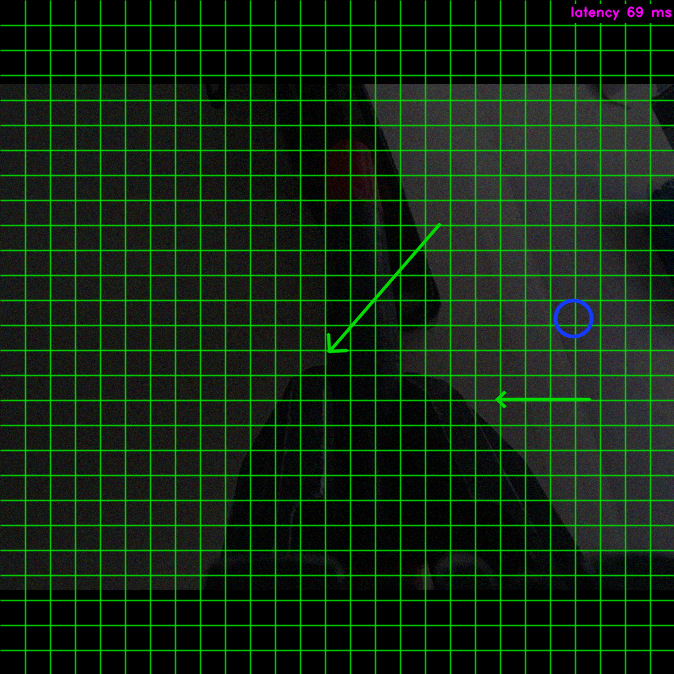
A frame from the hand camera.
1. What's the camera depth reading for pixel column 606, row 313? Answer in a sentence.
The range from the camera to pixel column 606, row 313 is 13.2 inches.
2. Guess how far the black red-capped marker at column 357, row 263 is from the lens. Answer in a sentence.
From the lens, the black red-capped marker at column 357, row 263 is about 3.9 inches away.
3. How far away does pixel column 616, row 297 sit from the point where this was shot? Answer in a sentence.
In this image, the depth of pixel column 616, row 297 is roughly 13.8 inches.
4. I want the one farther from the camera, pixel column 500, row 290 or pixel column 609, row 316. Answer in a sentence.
Comparing pixel column 609, row 316 and pixel column 500, row 290, the more distant object is pixel column 609, row 316.
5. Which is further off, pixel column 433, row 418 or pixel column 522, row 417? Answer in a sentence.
Ranking pixel column 433, row 418 and pixel column 522, row 417 by depth, the farther comes out as pixel column 522, row 417.
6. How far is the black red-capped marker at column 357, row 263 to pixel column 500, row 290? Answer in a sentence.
Going straight from the black red-capped marker at column 357, row 263 to pixel column 500, row 290 covers 8.5 inches.
